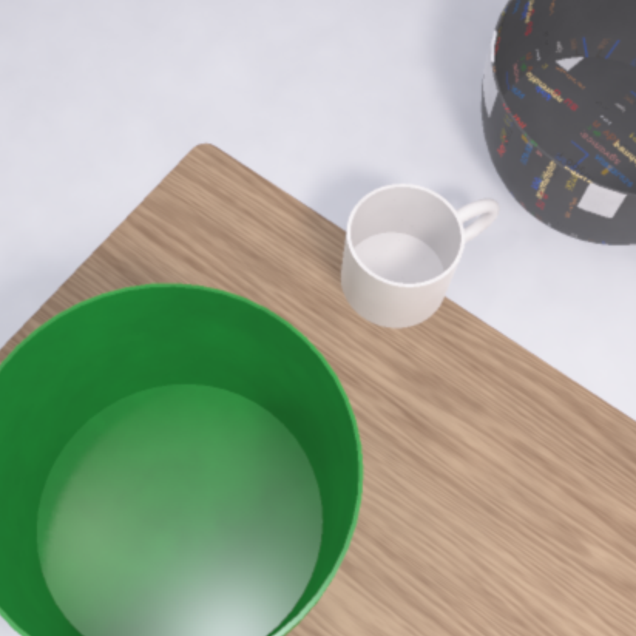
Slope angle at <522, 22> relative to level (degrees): 82
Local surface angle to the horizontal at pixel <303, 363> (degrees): 87
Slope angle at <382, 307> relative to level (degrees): 89
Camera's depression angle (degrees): 65
